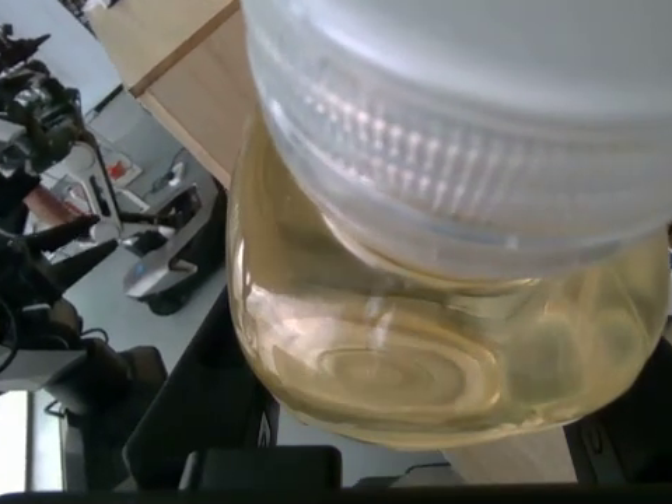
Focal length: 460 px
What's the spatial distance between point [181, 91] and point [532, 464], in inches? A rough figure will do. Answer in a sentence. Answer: The distance from point [181, 91] to point [532, 464] is 29 in.
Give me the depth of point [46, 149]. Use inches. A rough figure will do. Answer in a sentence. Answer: Point [46, 149] has a depth from the camera of 55 in.
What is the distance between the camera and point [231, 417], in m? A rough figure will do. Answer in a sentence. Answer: Looking through the camera, point [231, 417] is about 0.08 m away.
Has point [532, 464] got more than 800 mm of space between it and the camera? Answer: No.
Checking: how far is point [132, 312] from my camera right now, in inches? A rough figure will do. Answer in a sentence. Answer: Point [132, 312] lies at roughly 83 in from the camera.
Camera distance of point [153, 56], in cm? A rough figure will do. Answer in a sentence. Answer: The range from the camera to point [153, 56] is 78 cm.
